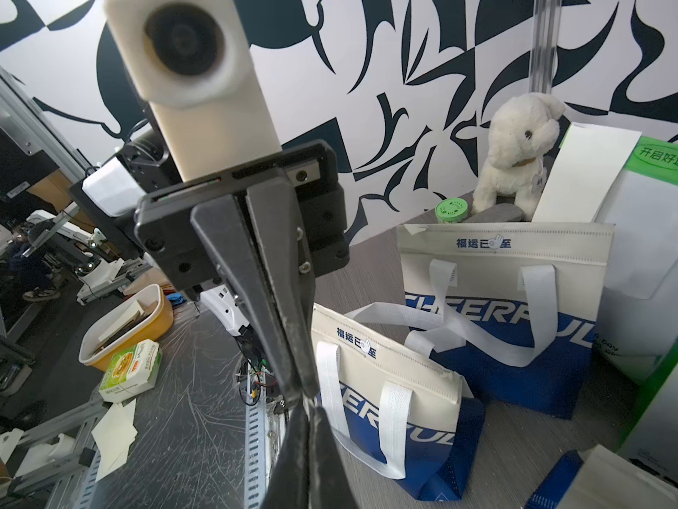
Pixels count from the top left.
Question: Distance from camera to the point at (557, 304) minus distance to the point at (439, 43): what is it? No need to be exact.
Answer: -13 inches

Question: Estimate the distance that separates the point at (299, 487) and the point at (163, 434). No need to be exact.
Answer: 27 inches

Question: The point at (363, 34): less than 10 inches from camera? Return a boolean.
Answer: false

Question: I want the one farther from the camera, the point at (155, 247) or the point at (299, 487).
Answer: the point at (155, 247)

